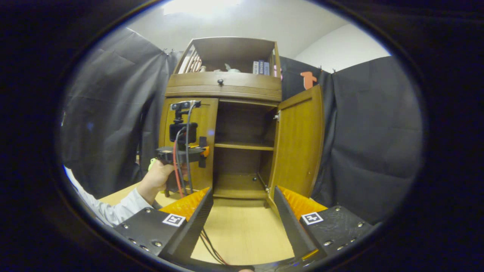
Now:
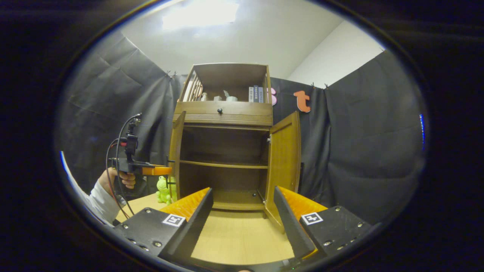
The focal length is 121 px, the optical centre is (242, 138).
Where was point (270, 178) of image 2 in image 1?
[277, 162]
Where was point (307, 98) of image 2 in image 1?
[314, 79]
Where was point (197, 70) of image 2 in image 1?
[196, 44]
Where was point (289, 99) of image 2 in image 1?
[295, 78]
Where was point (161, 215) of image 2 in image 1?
on the gripper
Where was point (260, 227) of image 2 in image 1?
[261, 218]
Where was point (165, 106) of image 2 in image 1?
[160, 83]
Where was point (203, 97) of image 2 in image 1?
[201, 70]
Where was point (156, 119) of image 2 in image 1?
[149, 96]
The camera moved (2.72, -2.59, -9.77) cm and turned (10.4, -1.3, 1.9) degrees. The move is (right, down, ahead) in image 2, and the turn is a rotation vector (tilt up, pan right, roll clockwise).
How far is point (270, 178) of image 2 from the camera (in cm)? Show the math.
In image 1: (277, 162)
Lens distortion: too large to triangulate
Estimated depth: about 60.0 cm
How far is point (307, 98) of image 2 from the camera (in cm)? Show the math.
In image 1: (314, 79)
Lens distortion: too large to triangulate
Estimated depth: about 116.1 cm
